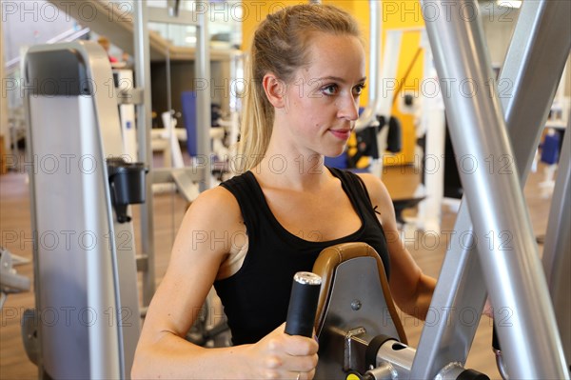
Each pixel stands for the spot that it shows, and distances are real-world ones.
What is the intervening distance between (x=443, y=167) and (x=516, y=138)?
5015 millimetres

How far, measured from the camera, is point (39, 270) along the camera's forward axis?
2.05 m

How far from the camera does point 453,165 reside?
17.7ft

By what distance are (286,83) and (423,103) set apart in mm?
4876

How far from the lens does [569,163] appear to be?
0.62 metres

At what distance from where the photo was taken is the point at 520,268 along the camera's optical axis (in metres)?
0.39

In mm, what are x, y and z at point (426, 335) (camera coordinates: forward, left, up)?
(519, -120, -124)

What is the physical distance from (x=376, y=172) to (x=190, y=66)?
6.19 feet

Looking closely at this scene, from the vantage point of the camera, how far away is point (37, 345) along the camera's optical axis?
2.13 meters

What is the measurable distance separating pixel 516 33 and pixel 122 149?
4.89ft

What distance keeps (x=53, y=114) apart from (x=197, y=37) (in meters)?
1.07

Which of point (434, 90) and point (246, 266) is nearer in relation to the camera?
point (246, 266)

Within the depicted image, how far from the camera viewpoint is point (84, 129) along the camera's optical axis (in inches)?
68.7

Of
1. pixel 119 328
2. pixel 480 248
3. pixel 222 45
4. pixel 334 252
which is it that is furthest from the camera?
pixel 222 45

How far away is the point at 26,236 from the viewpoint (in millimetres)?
4699

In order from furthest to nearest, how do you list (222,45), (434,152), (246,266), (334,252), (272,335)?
(222,45), (434,152), (246,266), (334,252), (272,335)

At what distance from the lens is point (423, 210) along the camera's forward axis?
5137 mm

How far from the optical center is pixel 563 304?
0.60m

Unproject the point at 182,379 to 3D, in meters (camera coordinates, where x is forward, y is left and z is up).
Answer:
(0.83, 0.14, -0.26)

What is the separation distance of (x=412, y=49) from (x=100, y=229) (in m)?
7.62

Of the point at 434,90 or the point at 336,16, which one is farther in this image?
the point at 434,90

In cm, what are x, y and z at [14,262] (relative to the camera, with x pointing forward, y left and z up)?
(412, 183, -49)
